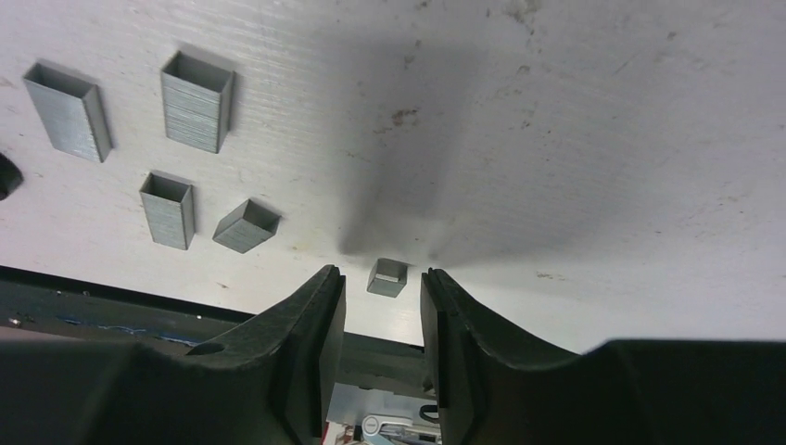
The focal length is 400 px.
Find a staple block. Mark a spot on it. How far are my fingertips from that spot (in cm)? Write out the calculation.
Where the fingertips would meet: pixel (381, 271), depth: about 14.9 cm
Staple block: pixel (67, 99), depth: about 9.4 cm
Forward = object depth - fingertip depth = 9.4 - 14.9 = -5.5 cm
Right of the fingertips: about -7.3 cm
Down from the fingertips: about -4.7 cm
Distance = sqrt(forward^2 + right^2 + down^2) = sqrt((-5.5)^2 + (-7.3)^2 + (-4.7)^2) = 10.3 cm
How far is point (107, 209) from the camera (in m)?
0.148
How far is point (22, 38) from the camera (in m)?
0.087
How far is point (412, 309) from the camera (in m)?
0.195
